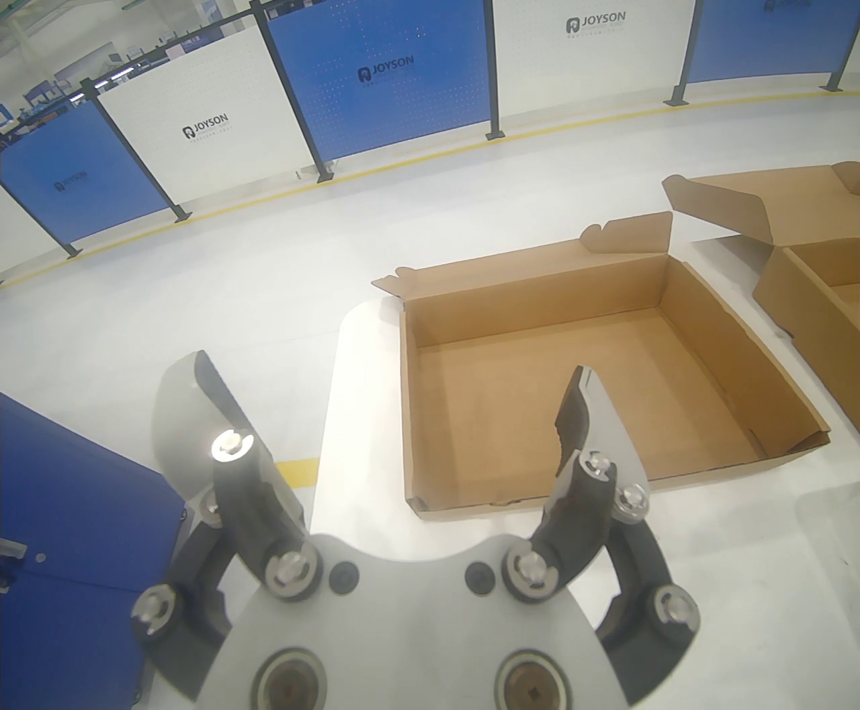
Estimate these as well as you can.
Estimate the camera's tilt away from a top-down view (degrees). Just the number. 41
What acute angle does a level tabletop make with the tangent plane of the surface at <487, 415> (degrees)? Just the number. 1
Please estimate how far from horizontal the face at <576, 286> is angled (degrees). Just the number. 72
